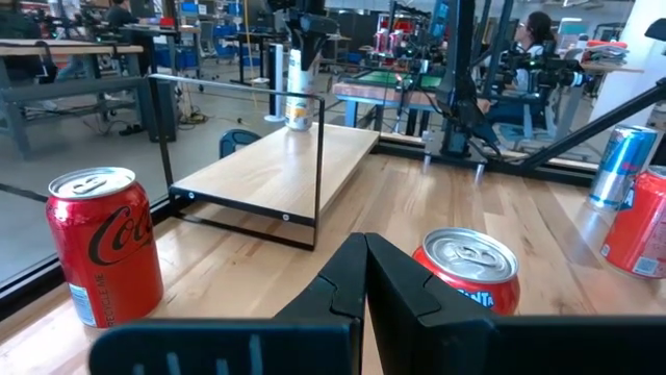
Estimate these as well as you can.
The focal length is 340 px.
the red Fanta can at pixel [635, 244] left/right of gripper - right
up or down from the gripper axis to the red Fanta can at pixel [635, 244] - down
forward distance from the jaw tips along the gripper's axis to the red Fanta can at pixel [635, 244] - 24.2 centimeters
